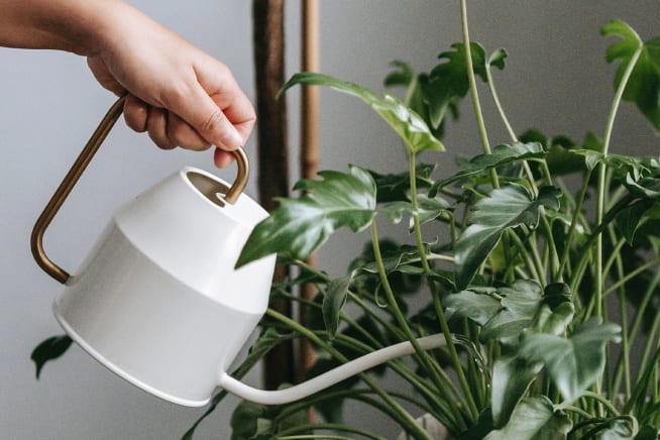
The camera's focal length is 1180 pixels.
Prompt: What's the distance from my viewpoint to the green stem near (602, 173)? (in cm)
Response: 93.9 cm

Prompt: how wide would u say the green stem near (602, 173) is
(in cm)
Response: 0.5 cm

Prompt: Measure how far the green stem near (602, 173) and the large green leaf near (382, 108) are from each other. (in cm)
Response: 27.4 cm

